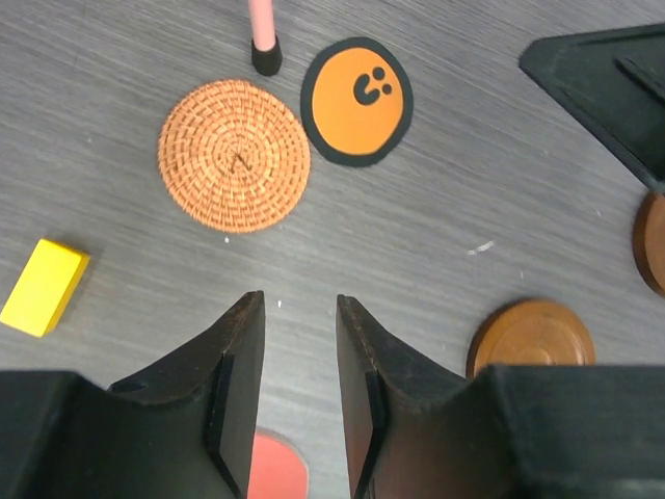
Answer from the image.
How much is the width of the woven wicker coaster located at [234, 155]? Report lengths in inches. About 4.0 in across.
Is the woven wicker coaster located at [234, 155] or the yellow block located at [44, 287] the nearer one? It's the yellow block.
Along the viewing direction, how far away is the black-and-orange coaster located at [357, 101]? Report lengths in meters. It's roughly 0.318 m from the lens.
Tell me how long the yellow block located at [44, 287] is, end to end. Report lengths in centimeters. Estimated 5.3 cm.
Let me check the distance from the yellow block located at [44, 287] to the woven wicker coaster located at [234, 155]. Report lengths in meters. About 0.138 m.
